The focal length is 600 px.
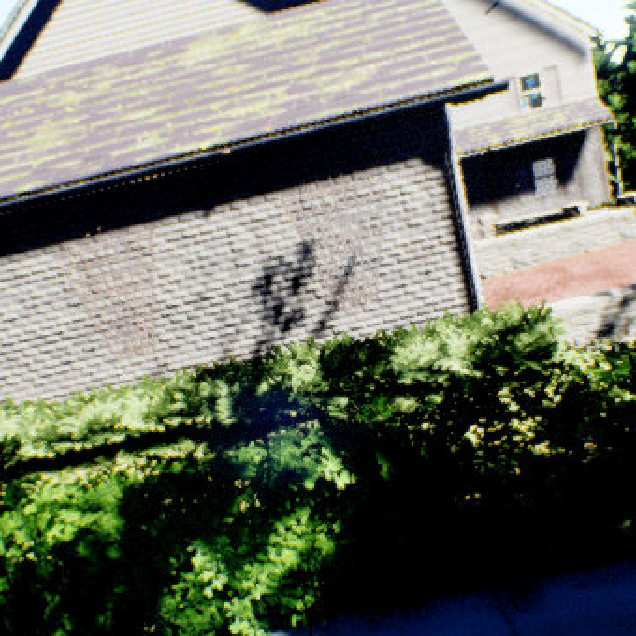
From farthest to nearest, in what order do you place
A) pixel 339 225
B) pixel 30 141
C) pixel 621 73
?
pixel 621 73
pixel 30 141
pixel 339 225

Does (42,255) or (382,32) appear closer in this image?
(42,255)

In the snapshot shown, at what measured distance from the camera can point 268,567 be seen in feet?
17.0

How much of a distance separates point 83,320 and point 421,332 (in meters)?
4.99

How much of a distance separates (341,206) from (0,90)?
22.4 ft

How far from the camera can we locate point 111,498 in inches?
207

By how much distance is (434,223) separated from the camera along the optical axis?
28.3ft

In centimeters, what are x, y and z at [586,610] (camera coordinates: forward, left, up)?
(484, -220, -239)

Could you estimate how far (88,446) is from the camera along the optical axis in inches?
326

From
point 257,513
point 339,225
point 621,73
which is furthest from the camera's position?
point 621,73

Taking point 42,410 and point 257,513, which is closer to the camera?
point 257,513

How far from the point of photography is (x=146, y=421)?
8.43 metres

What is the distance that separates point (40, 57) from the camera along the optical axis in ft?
50.8

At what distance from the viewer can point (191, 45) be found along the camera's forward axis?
10.5 metres

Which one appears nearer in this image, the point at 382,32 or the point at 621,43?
the point at 382,32

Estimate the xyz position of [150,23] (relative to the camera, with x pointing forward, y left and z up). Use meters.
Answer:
(15.30, 4.24, 7.46)

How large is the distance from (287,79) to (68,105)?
3709 mm

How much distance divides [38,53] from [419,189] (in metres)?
12.1

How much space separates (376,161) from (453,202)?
1243 mm

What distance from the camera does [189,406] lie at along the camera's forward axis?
822cm

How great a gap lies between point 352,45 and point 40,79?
5658mm

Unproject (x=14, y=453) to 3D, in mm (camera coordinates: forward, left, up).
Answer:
(8474, 4296, -1914)

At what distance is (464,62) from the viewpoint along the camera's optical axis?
27.6 feet
